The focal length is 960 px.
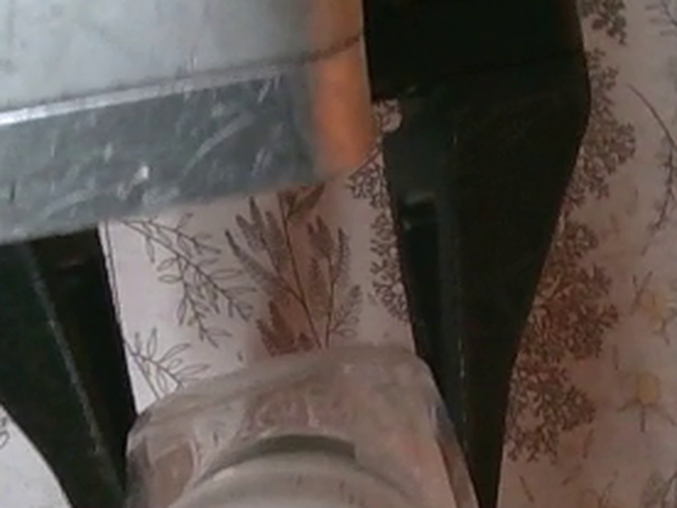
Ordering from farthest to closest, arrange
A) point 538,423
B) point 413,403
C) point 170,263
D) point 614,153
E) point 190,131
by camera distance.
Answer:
1. point 614,153
2. point 538,423
3. point 170,263
4. point 413,403
5. point 190,131

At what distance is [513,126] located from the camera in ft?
0.428

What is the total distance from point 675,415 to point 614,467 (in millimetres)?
30

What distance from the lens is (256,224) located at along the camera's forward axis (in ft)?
0.960

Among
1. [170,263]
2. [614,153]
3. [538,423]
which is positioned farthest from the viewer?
[614,153]

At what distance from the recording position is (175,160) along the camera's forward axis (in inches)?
2.70

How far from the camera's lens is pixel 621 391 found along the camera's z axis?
0.318 m

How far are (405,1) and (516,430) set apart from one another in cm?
20.3

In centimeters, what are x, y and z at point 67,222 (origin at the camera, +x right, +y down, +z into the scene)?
(-1.9, -0.2, 7.0)

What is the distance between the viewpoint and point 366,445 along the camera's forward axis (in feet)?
0.363

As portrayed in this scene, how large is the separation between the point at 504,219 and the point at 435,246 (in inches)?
0.74

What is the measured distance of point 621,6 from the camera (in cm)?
34.0

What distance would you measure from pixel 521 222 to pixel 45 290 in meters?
0.066

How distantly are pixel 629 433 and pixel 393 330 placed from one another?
90 millimetres

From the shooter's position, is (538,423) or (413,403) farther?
(538,423)

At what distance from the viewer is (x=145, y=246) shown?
283 millimetres

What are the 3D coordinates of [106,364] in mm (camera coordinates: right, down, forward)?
(-36, 17, 148)

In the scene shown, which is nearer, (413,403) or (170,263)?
(413,403)

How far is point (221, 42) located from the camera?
0.066 meters

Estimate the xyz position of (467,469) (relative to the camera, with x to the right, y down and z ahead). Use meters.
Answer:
(0.021, 0.034, 0.149)

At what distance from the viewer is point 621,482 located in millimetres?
312

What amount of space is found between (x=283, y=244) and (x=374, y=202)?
3.2 centimetres

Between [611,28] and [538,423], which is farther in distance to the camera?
[611,28]
